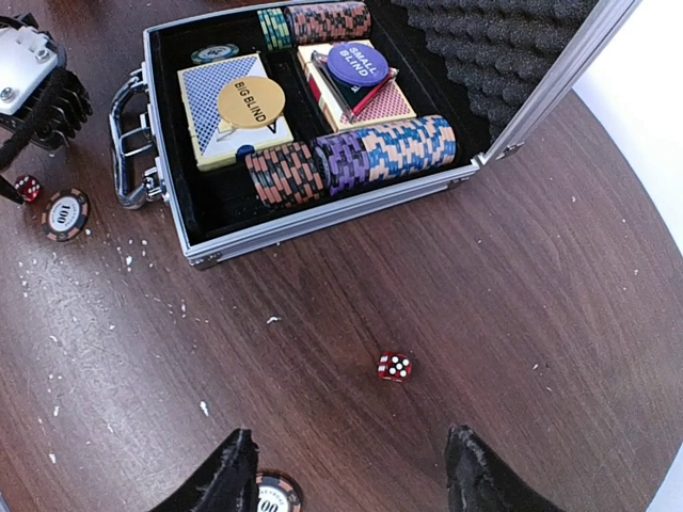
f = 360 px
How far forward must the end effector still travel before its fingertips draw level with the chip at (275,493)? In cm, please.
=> 4.2 centimetres
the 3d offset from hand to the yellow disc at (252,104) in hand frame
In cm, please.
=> left: 6.6 centimetres, up: 8.9 centimetres, forward: 18.3 centimetres
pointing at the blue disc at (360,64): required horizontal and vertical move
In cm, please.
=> right: 0.7 centimetres, up: 11.8 centimetres
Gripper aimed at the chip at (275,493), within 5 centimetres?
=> no
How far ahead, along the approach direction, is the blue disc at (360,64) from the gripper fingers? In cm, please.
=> 21.7 centimetres
